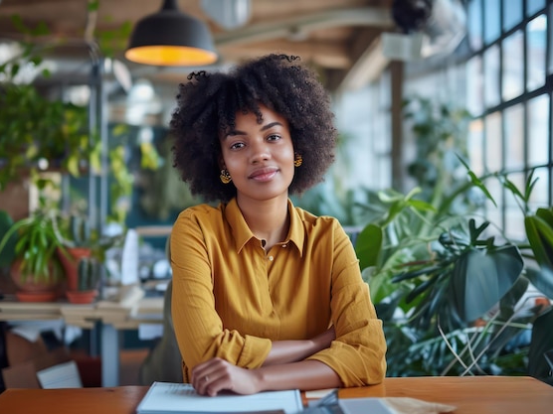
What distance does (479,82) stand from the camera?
15.3 feet

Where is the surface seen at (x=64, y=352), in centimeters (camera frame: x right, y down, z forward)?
(-102, 70, 302)

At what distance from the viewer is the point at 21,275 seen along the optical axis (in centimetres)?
268

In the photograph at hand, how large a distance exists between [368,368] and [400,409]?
21 centimetres

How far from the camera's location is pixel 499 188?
421cm

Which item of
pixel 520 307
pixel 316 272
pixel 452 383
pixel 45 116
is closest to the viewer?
pixel 452 383

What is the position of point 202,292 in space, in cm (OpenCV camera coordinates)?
(-18, 20, 152)

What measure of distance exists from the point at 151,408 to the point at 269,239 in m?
0.62

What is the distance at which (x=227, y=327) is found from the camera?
161cm

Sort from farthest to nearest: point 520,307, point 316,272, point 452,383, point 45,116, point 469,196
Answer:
1. point 469,196
2. point 45,116
3. point 520,307
4. point 316,272
5. point 452,383

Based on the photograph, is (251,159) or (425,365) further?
(425,365)

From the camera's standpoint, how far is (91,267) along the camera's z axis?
2.70 metres

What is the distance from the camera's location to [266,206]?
5.51 ft

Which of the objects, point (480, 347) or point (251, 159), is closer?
point (251, 159)

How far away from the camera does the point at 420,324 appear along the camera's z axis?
6.85 feet

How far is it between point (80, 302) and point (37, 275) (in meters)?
0.21

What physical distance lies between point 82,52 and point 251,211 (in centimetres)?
535

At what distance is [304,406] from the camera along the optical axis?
4.09 feet

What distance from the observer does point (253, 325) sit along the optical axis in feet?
5.21

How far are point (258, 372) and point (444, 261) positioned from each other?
37.9 inches

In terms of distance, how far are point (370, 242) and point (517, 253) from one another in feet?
1.74

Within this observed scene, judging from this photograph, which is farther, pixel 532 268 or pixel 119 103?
pixel 119 103

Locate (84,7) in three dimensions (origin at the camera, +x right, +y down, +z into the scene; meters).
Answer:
(-1.82, -1.89, 5.97)
